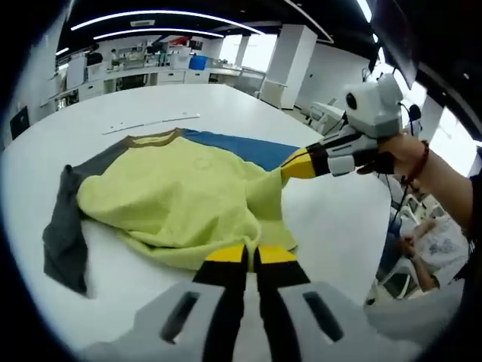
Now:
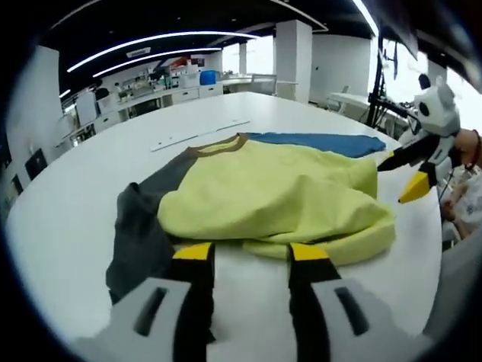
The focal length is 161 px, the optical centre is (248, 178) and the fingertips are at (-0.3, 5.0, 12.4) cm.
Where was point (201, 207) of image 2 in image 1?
[99, 194]
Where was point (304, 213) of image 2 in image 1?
[167, 219]
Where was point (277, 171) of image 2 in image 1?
[183, 172]
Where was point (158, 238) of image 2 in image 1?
[72, 212]
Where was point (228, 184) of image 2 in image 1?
[132, 177]
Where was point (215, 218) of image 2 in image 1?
[103, 204]
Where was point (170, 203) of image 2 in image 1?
[87, 185]
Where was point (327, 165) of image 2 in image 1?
[239, 175]
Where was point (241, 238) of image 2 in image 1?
[114, 226]
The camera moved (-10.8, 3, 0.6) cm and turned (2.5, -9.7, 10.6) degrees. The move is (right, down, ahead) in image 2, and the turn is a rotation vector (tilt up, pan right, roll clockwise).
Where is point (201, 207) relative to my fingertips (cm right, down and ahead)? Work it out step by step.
Match in image 1: (99, 194)
Lens distortion: too large to triangulate
Depth ~ 16.0 cm
Right of the camera ~ -4.9 cm
Down from the camera ~ 3.1 cm
From the fingertips = (right, down, depth) - fingertips = (-4.9, 3.1, 16.0) - (-0.3, 5.0, 12.4) = (-4.6, -1.9, 3.6) cm
Between the fingers? no
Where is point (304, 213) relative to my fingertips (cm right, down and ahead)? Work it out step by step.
Match in image 1: (167, 219)
Lens distortion: too large to triangulate
Depth ~ 15.7 cm
Right of the camera ~ 5.8 cm
Down from the camera ~ 3.6 cm
From the fingertips = (right, down, depth) - fingertips = (5.8, 3.6, 15.7) - (-0.3, 5.0, 12.4) = (6.1, -1.4, 3.3) cm
Between the fingers? no
